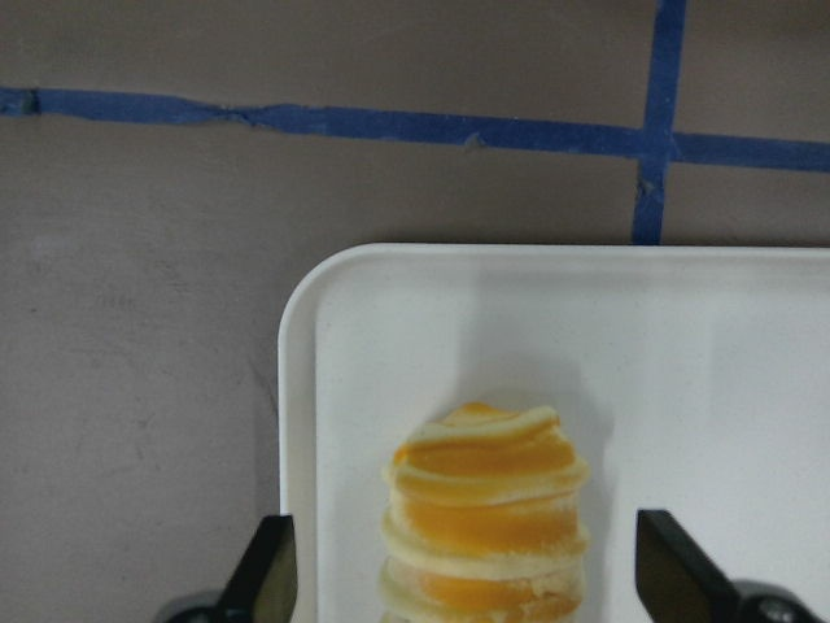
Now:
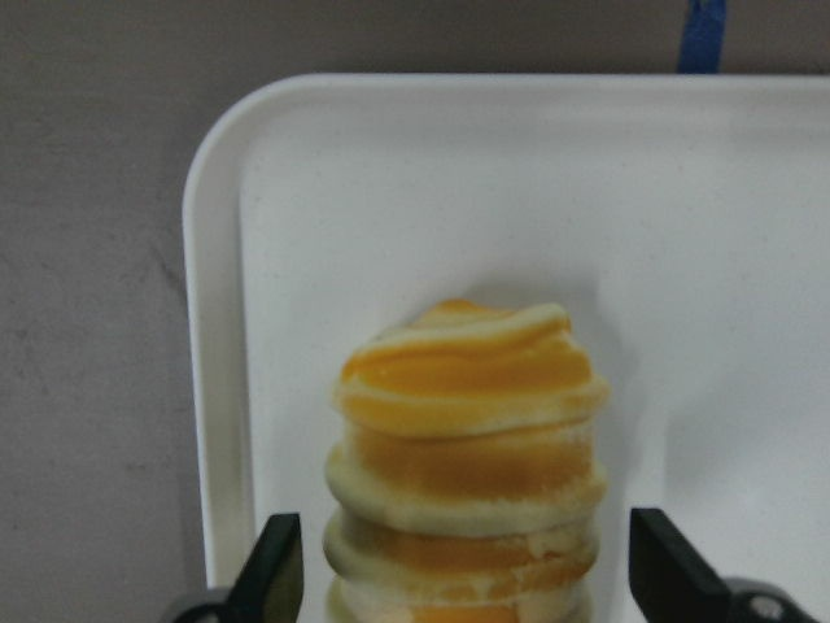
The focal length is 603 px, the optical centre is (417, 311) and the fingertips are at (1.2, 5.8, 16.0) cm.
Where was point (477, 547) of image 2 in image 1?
[495, 588]
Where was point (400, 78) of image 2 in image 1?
[437, 248]
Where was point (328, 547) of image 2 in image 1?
[381, 586]
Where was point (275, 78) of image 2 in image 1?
[348, 245]
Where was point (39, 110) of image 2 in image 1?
[169, 260]
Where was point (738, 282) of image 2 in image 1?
[682, 386]
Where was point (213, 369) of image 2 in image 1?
[293, 453]
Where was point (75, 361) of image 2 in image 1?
[182, 445]
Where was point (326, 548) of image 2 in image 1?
[379, 587]
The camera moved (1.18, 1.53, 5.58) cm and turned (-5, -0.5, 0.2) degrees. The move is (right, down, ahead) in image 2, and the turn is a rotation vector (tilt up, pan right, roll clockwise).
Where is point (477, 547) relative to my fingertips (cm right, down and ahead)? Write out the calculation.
In image 1: (495, 588)
Lens distortion: small
Without the rotation = (495, 588) rotated by (5, 0.5, -0.2) degrees = (498, 527)
Shift in x = 498 - 477 = 21 px
Pixels from centre = 498 - 417 = 81 px
Depth = (focal length * move right - pixels from centre * move ahead) / shift = (603 * 1.18 - 81 * 5.58) / 21 = (711.54 - 451.98) / 21 = 259.56 / 21 = 12.4 cm
Right of the camera = (x - centre x) * depth / focal length = (477 - 417) * 12.4 / 603 = 1.2 cm
Down from the camera = (y - centre y) * depth / focal length = (547 - 311) * 12.4 / 603 = 4.9 cm
Offset = (right, down, depth) - fingertips = (1.2, 4.9, 12.4) - (1.2, 5.8, 16.0) = (0.0, -0.9, -3.6) cm
Between the fingers? maybe
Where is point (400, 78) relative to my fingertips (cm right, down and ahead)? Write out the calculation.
In image 1: (437, 248)
Lens distortion: small
Without the rotation = (437, 248) rotated by (5, 0.5, -0.2) degrees = (442, 194)
Shift in y = 194 - 78 = 116 px
Pixels from centre = 194 - 311 = -117 px
Depth = (focal length * move down - pixels from centre * move ahead) / shift = (603 * 1.53 - (-117) * 5.58) / 116 = (922.59 - (-652.86)) / 116 = 1575.45 / 116 = 13.6 cm
Right of the camera = (x - centre x) * depth / focal length = (400 - 417) * 13.6 / 603 = -0.4 cm
Down from the camera = (y - centre y) * depth / focal length = (78 - 311) * 13.6 / 603 = -5.3 cm
Offset = (right, down, depth) - fingertips = (-0.4, -5.3, 13.6) - (1.2, 5.8, 16.0) = (-1.6, -11.1, -2.4) cm
Between the fingers? no
